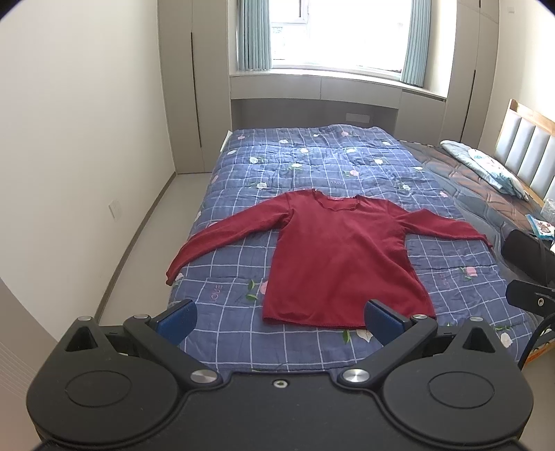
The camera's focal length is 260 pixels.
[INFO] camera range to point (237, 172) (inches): 41.6
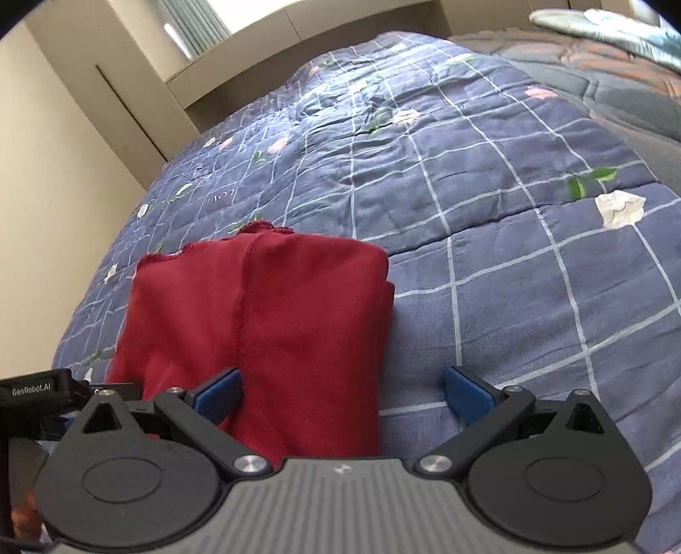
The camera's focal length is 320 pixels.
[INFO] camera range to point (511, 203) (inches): 7.6
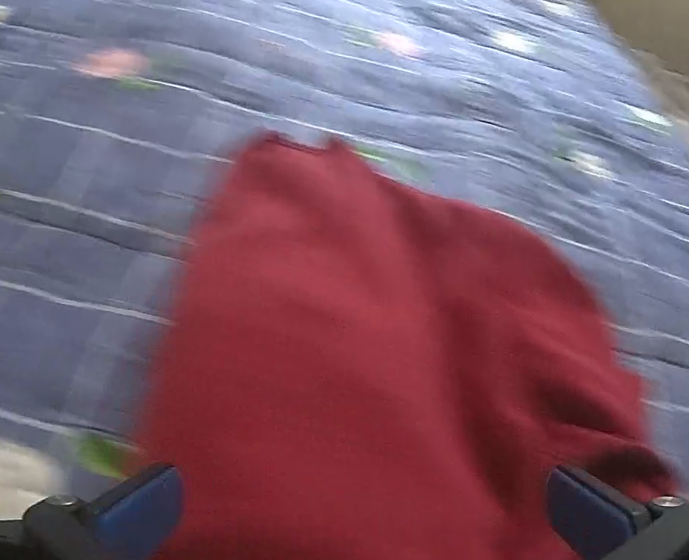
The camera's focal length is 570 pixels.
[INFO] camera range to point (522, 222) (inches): 15.8
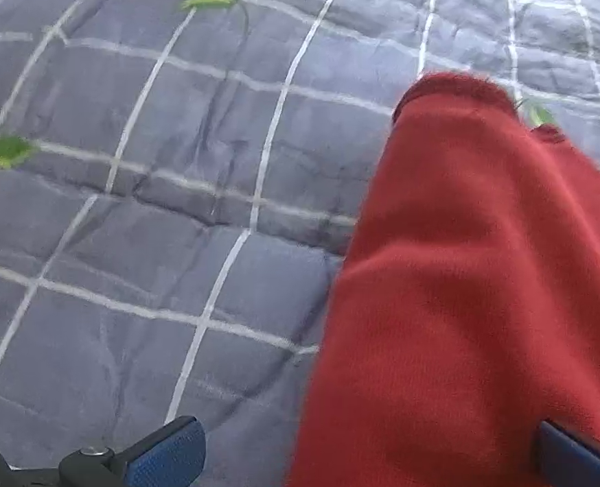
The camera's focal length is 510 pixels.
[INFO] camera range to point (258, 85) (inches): 10.0
